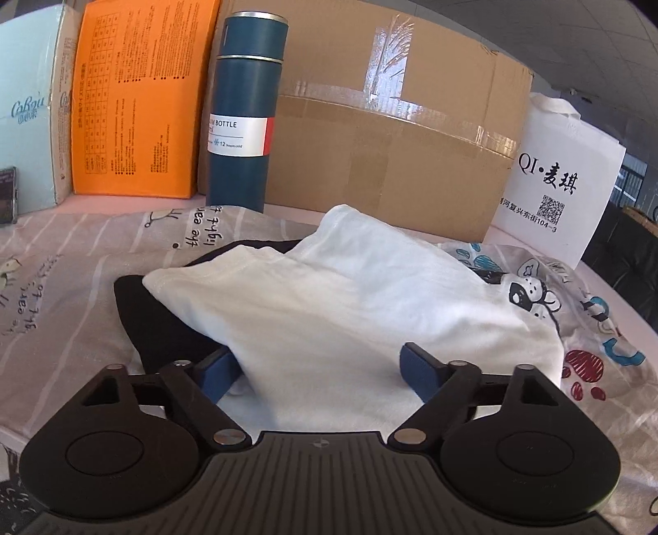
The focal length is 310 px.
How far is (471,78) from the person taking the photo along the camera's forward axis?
289 millimetres

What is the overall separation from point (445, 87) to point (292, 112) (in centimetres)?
18.7

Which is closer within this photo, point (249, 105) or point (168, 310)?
point (168, 310)

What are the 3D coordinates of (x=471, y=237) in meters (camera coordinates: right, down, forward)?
(0.221, -0.054, 0.407)

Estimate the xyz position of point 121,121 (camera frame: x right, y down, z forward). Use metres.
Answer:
(-0.247, -0.191, 0.291)

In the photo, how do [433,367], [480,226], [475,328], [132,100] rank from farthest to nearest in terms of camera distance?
1. [480,226]
2. [132,100]
3. [475,328]
4. [433,367]

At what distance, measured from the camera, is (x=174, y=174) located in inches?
13.32

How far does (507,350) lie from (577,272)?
452mm

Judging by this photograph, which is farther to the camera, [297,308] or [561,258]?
[561,258]

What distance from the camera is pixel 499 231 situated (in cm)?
48.3

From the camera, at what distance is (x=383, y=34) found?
0.268m

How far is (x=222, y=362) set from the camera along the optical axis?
0.364 feet

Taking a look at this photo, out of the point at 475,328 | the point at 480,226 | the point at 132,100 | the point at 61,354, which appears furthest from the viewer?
the point at 480,226

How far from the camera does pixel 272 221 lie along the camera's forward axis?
1.018ft

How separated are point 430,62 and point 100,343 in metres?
0.414

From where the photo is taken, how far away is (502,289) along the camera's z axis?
10.08 inches

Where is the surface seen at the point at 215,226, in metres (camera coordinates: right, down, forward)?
(-0.094, -0.043, 0.265)

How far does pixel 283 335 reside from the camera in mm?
154

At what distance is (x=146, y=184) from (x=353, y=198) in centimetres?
26.9

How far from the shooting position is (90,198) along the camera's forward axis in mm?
324

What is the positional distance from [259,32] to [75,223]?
0.265 m

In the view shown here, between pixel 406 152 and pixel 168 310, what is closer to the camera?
pixel 168 310

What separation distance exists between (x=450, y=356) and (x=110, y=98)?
44.7cm
